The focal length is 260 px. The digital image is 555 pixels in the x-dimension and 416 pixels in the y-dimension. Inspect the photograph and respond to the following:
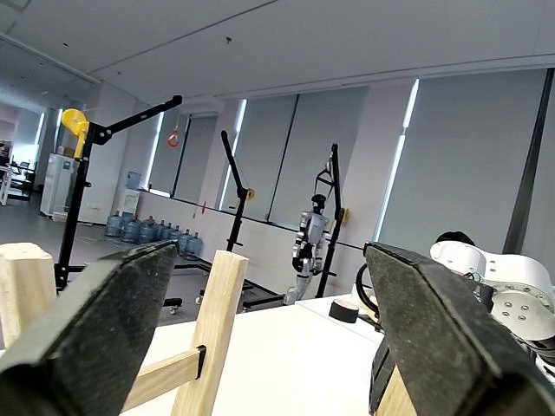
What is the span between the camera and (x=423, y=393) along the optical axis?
0.208 feet

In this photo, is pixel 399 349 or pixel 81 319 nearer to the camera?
pixel 81 319

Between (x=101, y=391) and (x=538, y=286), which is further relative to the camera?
(x=538, y=286)

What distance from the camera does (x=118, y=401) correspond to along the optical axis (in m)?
0.065

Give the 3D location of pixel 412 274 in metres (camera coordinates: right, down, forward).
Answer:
(0.035, 0.012, 0.069)

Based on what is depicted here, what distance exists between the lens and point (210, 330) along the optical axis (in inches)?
7.75

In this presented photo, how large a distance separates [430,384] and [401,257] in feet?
0.101

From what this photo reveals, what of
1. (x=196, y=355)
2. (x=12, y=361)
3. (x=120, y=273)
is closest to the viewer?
(x=12, y=361)

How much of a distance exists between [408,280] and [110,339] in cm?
7.5

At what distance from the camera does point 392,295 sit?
0.256 ft

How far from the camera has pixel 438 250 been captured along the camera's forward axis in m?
0.280

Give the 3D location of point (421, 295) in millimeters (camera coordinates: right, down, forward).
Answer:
(35, 17, 65)

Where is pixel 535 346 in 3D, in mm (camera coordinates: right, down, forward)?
(263, 121, 264)

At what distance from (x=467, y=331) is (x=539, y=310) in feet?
0.968

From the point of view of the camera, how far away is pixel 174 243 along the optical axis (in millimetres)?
96

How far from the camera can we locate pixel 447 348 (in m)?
0.056

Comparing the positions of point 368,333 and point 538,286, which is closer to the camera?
point 538,286

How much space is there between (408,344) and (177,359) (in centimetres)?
16.1

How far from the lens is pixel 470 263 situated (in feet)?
0.864

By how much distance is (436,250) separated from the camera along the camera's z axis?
282mm

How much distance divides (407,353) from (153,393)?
0.537ft

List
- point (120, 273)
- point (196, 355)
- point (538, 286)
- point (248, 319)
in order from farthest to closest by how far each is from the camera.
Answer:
point (248, 319), point (538, 286), point (196, 355), point (120, 273)
